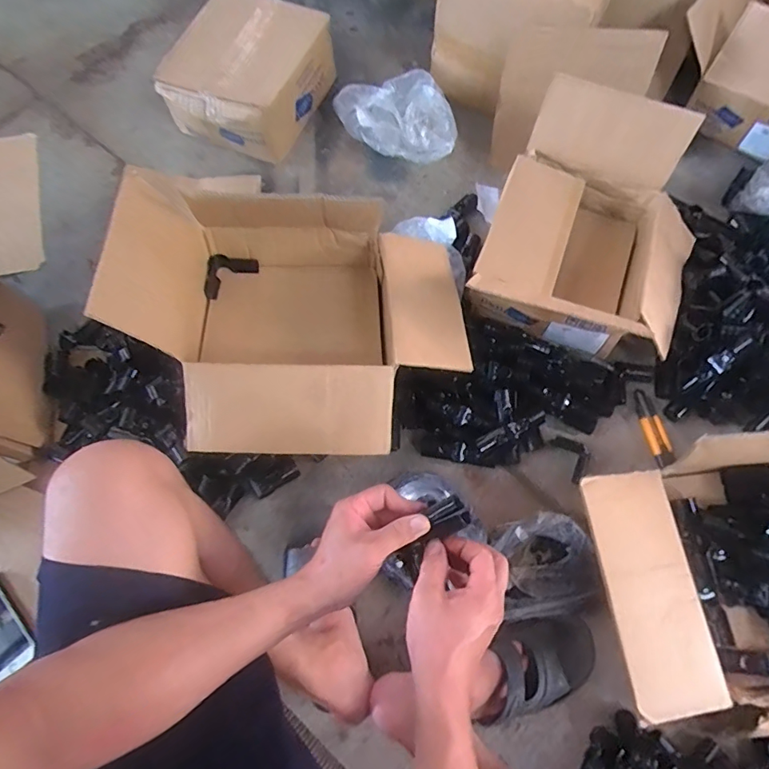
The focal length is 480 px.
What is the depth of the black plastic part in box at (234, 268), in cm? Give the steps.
Endpoints: (206, 271), (259, 271)
Physical span ≈ 9.6 cm
Span in pixels = 259 − 206 = 53 px
Depth = focal length × physical span / span in pixels = 480 × 9.6 / 53 = 86.9 cm
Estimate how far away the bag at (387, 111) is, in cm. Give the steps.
Endpoints: (336, 115), (453, 115)
Physical span ≈ 25.1 cm
Span in pixels = 453 − 336 = 117 px
Depth = focal length × physical span / span in pixels = 480 × 25.1 / 117 = 103.0 cm
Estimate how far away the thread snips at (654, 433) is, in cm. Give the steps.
Endpoints: (638, 388), (667, 466)
Physical span ≈ 14.4 cm
Span in pixels = √((667 − 638)² + (466 − 388)²) = 83 px
Depth = focal length × physical span / span in pixels = 480 × 14.4 / 83 = 83.3 cm
